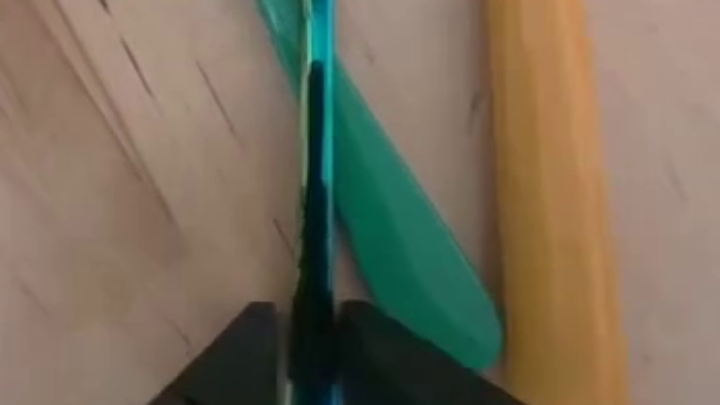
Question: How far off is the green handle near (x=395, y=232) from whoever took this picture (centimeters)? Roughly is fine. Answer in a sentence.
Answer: From where the picture was taken, the green handle near (x=395, y=232) is about 9cm away.

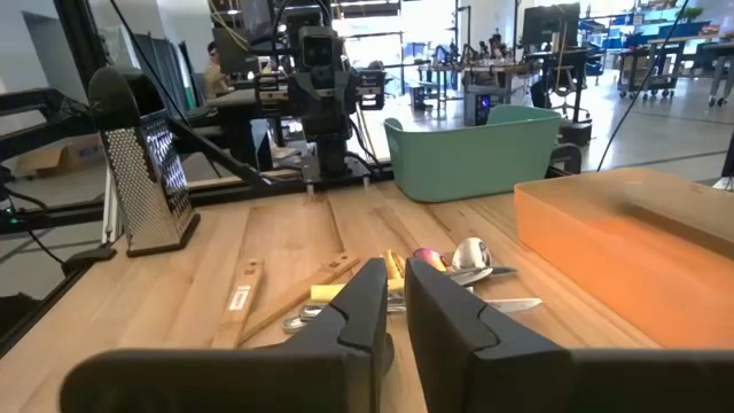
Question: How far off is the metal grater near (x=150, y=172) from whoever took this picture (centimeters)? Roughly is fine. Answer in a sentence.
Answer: From where the picture was taken, the metal grater near (x=150, y=172) is about 48cm away.

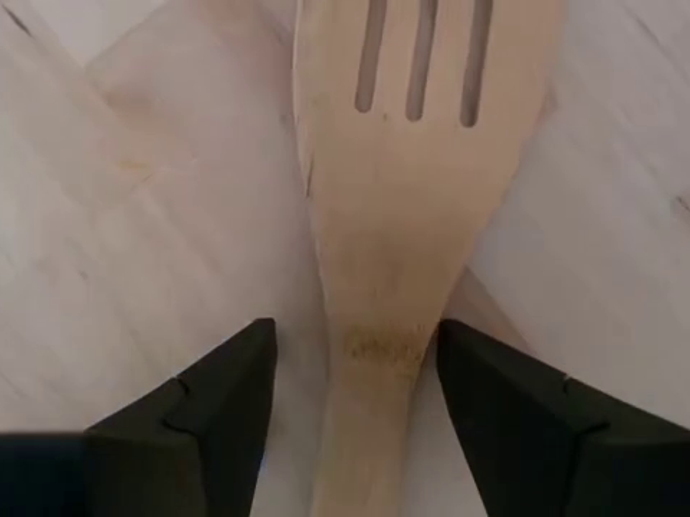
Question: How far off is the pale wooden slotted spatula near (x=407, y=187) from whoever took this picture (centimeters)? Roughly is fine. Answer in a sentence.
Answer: From where the picture was taken, the pale wooden slotted spatula near (x=407, y=187) is about 10cm away.

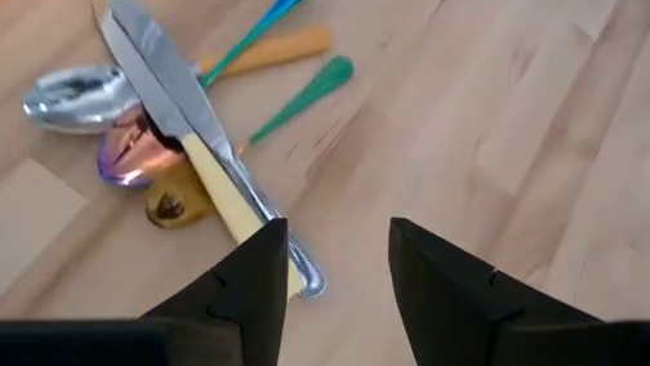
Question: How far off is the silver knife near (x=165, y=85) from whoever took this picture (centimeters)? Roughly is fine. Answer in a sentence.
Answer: From where the picture was taken, the silver knife near (x=165, y=85) is about 24cm away.

